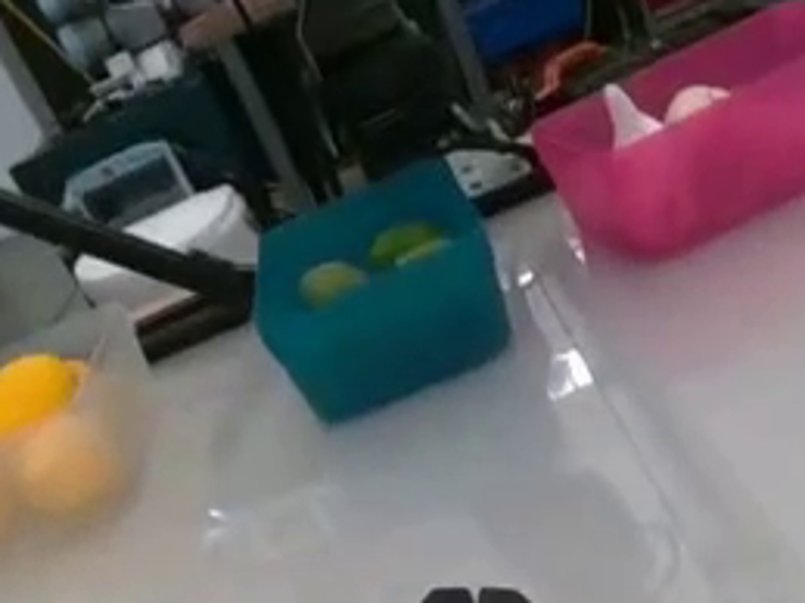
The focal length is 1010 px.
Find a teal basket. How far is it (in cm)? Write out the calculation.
Position in the image: (414, 331)
Endpoints: (267, 345), (489, 247)
Size in pixels = sqrt((489 - 267)**2 + (345 - 247)**2) = 243 px
True size ~ 11.7 cm
Depth = focal length * true size / size in pixels = 1010 * 11.7 / 243 = 48.6 cm
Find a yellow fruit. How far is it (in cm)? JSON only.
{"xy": [26, 386], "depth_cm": 56.2}
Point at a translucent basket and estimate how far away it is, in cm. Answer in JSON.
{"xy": [110, 414], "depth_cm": 55.8}
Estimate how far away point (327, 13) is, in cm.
64.6
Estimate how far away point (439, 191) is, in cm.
61.5
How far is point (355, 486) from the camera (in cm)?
46.0
